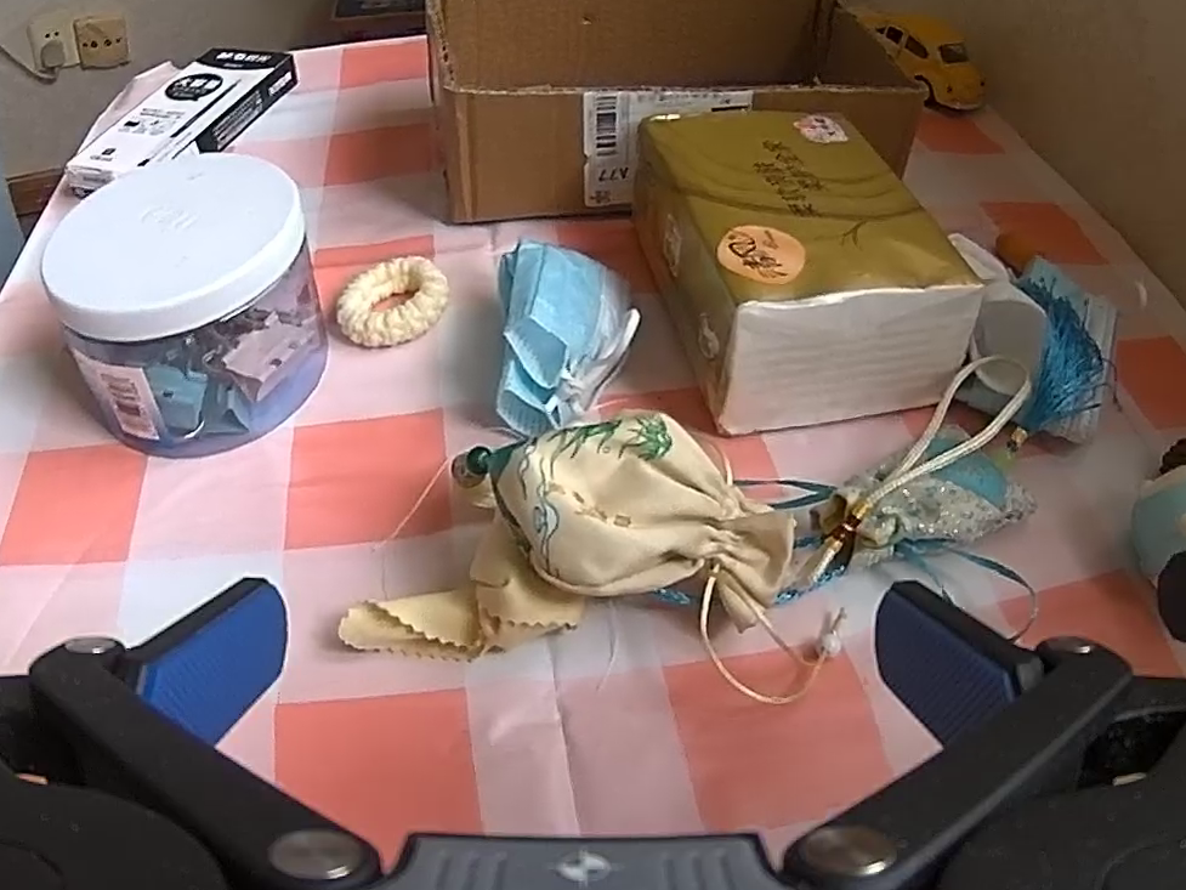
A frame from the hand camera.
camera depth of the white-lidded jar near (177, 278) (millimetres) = 272
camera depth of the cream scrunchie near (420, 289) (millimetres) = 362
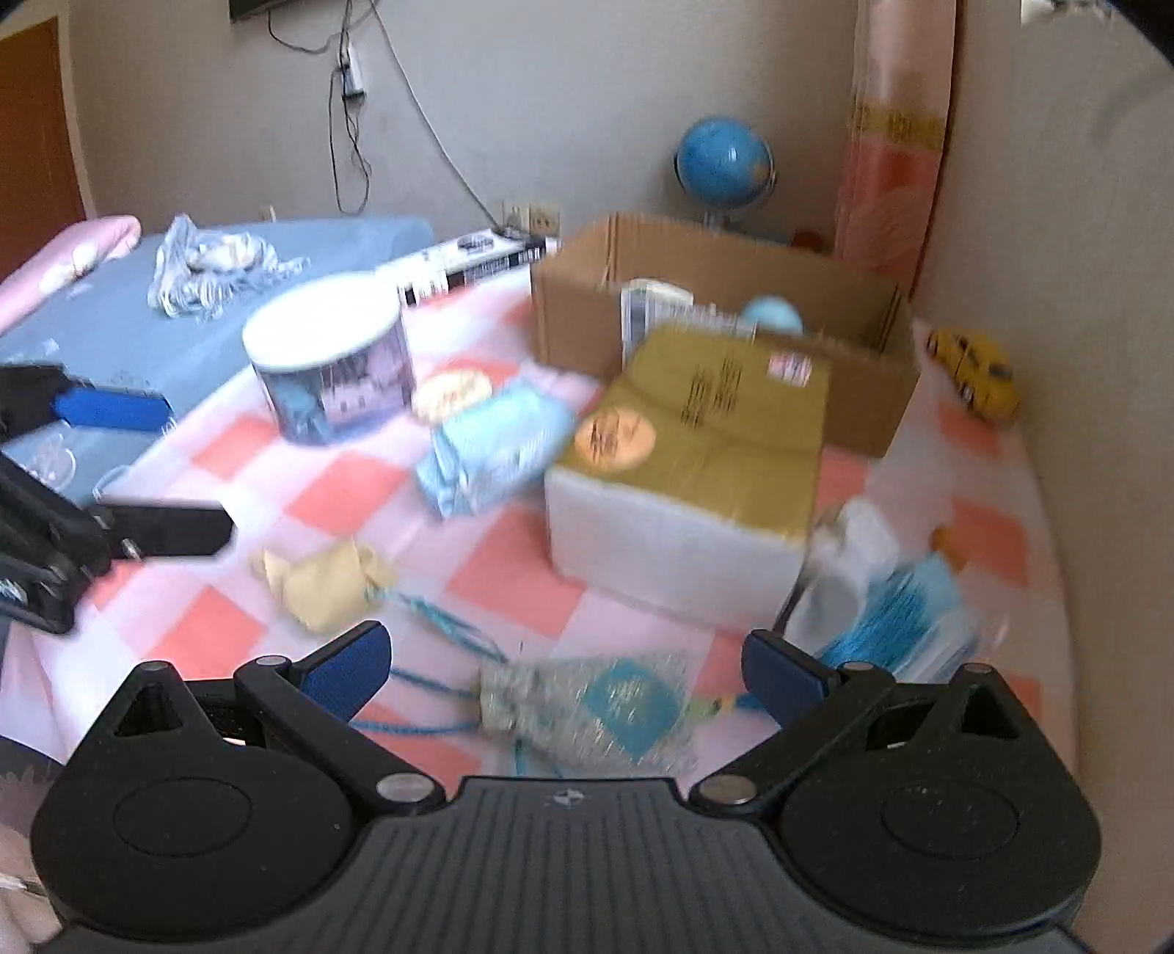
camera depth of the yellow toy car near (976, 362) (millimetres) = 319
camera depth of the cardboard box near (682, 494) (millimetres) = 182
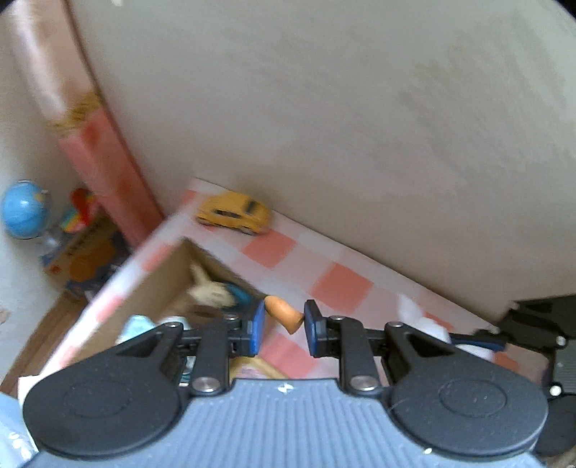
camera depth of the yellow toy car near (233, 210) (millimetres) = 359
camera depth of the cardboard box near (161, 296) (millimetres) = 293
